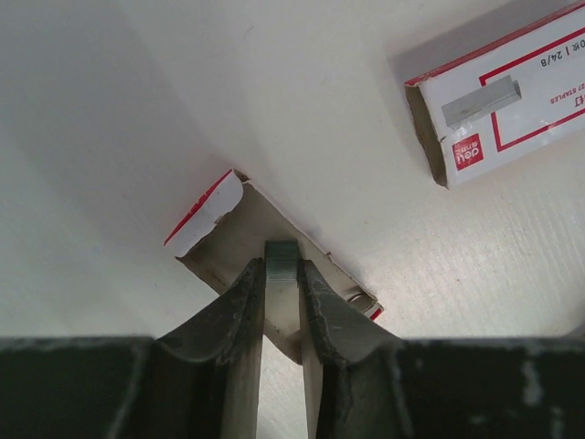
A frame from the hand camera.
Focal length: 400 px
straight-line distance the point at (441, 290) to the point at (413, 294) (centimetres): 1.2
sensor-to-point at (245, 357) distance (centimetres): 7.6
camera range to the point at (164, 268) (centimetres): 15.0
